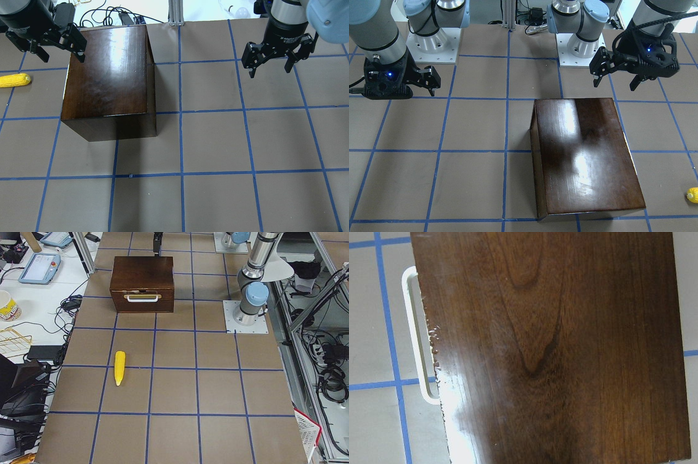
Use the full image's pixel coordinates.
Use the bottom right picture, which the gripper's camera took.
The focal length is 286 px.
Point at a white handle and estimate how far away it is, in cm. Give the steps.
Location: (418, 335)
Opposite edges: (408, 268), (431, 404)
Size in pixels = √((431 - 408)² + (404 - 268)²) = 138 px
Physical size ≈ 16.7 cm
Distance = focal length × physical size / size in pixels = 286 × 16.7 / 138 = 34.6 cm
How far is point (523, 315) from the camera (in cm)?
29.6
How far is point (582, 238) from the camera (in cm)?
29.0
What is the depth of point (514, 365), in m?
0.30
